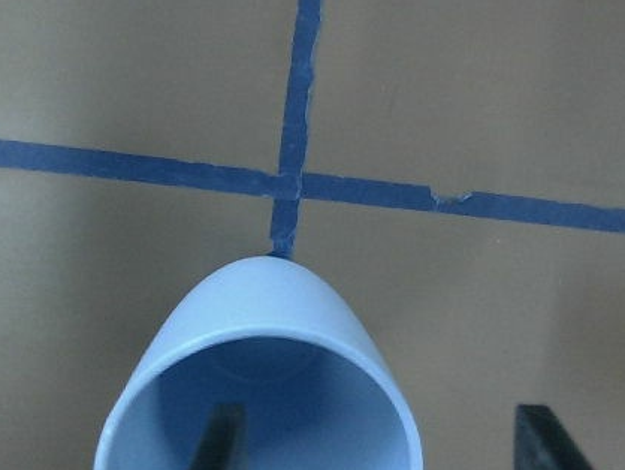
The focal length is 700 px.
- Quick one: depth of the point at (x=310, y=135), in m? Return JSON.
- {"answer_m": 0.249}
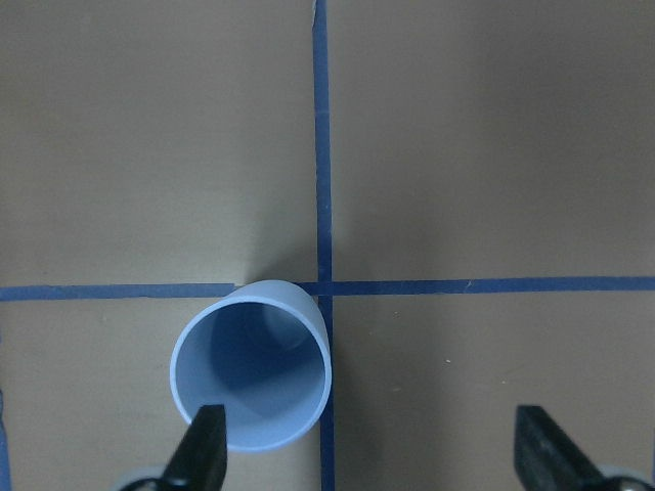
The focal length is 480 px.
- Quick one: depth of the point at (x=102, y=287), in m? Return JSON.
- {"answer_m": 0.359}
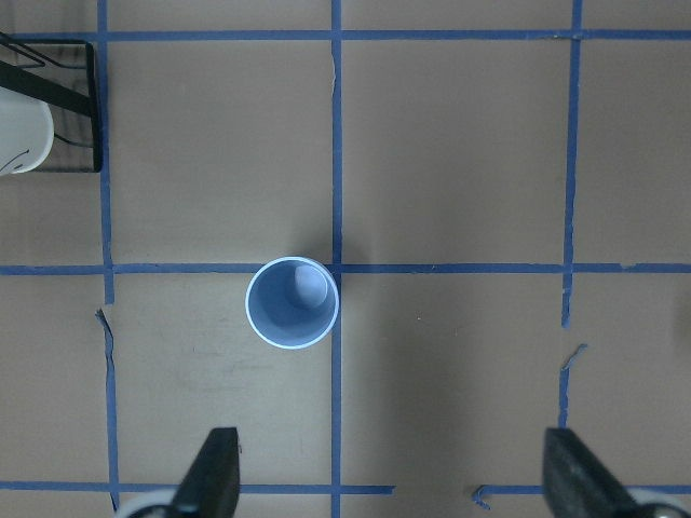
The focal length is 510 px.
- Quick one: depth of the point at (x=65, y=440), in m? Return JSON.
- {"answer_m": 0.553}
